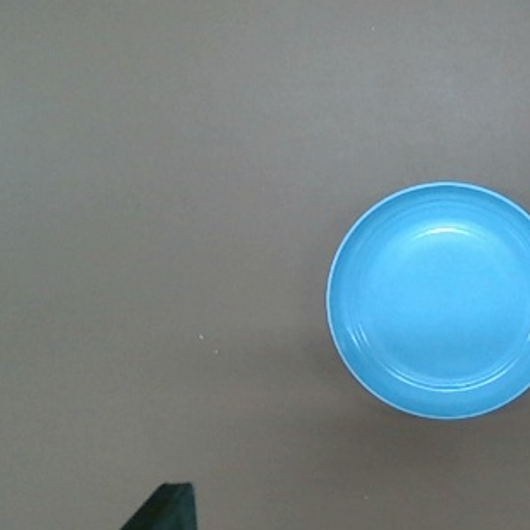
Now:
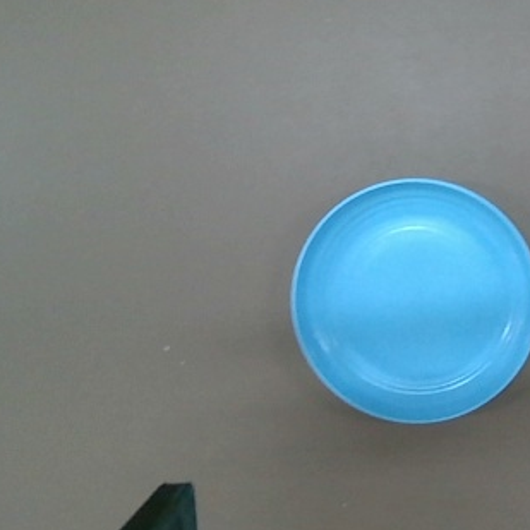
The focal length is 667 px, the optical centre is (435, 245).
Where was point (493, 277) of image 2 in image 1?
[520, 280]
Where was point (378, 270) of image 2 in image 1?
[410, 269]
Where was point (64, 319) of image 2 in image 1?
[103, 305]
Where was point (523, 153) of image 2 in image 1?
out of view
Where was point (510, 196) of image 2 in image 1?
out of view
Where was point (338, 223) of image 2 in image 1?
[375, 223]
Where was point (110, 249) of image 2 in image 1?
[152, 239]
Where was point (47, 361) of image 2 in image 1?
[84, 345]
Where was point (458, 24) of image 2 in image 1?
[497, 38]
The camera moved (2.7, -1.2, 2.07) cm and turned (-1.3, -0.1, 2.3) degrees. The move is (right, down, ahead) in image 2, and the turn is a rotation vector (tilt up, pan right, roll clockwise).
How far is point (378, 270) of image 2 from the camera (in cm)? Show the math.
Same point in image 1: (410, 269)
Lens distortion: small
With the camera's turn undone = (410, 269) rotated by (1.3, 0.1, -2.3) degrees = (412, 255)
Shift in x = 412 - 378 = 34 px
Pixels from centre = 412 - 435 = -23 px
Depth = (focal length · move right - pixels from centre · move ahead) / shift = (667 · 2.7 - (-23) · 2.07) / 34 = (1800.9 - (-47.61)) / 34 = 1848.51 / 34 = 54.4 cm
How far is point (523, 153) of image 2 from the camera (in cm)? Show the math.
Same point in image 1: out of view, so can't triangulate
Estimated depth ≈ 53.9 cm
